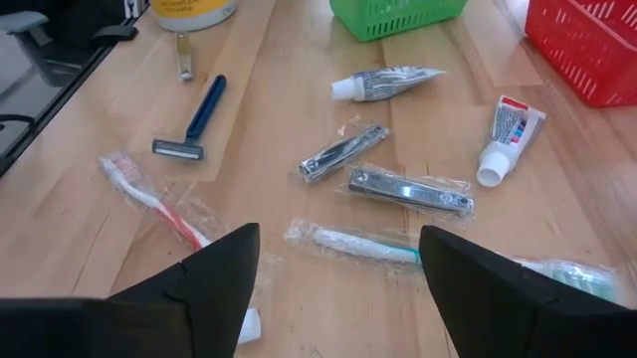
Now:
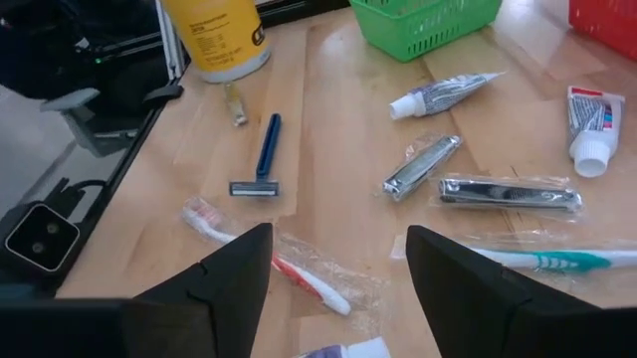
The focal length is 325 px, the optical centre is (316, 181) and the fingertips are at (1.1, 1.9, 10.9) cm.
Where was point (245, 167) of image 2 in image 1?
[178, 126]
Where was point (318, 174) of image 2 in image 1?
[247, 144]
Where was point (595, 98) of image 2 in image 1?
[518, 112]
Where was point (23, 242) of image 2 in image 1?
out of view
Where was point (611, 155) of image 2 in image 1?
[510, 169]
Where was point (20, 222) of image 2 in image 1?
out of view
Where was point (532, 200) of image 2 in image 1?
[431, 200]
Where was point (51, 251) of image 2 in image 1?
out of view
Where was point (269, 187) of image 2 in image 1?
[192, 150]
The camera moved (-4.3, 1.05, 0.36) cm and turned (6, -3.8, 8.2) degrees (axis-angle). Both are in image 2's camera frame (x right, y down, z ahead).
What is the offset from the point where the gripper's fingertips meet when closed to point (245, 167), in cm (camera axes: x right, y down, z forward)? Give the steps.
In image 1: (178, 126)
Lens distortion: small
With the camera's turn undone = (178, 126) rotated by (-6, 3.8, -8.2) degrees = (200, 179)
Parallax in x = 200 - 245 = -45 px
Pixels from centre = 200 - 316 = -116 px
Depth = (focal length · move right - pixels from centre · move ahead) / parallax = (325 · (-4.3) - (-116) · 0.36) / (-45) = (-1397.5 - (-41.76)) / (-45) = -1355.74 / (-45) = 30.1 cm
Right of the camera = (x - centre x) · depth / focal length = (245 - 316) · 30.1 / 325 = -6.6 cm
Down from the camera = (y - centre y) · depth / focal length = (167 - 181) · 30.1 / 325 = -1.3 cm
From the fingertips = (right, down, depth) - fingertips = (-6.6, -1.3, 30.1) - (1.1, 1.9, 10.9) = (-7.7, -3.2, 19.2) cm
Between the fingers? no
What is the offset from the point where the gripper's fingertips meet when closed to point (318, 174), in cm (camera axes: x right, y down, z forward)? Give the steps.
In image 1: (247, 144)
Lens distortion: small
With the camera's turn undone = (247, 144) rotated by (-6, 3.8, -8.2) degrees = (267, 187)
Parallax in x = 267 - 318 = -51 px
Pixels from centre = 267 - 316 = -49 px
Depth = (focal length · move right - pixels from centre · move ahead) / parallax = (325 · (-4.3) - (-49) · 0.36) / (-51) = (-1397.5 - (-17.64)) / (-51) = -1379.86 / (-51) = 27.1 cm
Right of the camera = (x - centre x) · depth / focal length = (318 - 316) · 27.1 / 325 = 0.2 cm
Down from the camera = (y - centre y) · depth / focal length = (174 - 181) · 27.1 / 325 = -0.6 cm
From the fingertips = (right, down, depth) - fingertips = (0.2, -0.6, 27.1) - (1.1, 1.9, 10.9) = (-0.9, -2.5, 16.2) cm
Between the fingers? no
